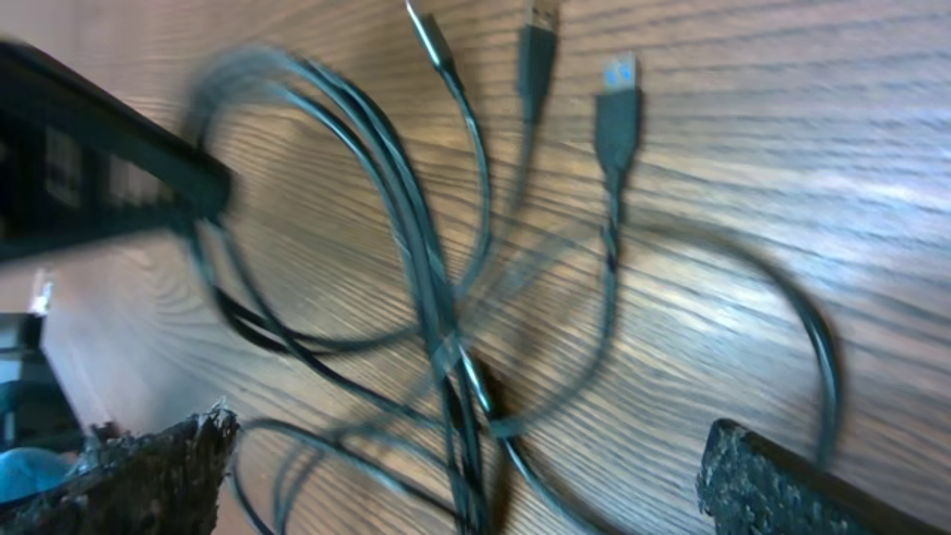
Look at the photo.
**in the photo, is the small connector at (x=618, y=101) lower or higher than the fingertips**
higher

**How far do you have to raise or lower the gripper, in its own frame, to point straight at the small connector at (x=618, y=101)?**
up by 5.2 centimeters

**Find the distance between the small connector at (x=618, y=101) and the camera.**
17.8 centimeters

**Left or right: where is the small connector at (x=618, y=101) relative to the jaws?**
right

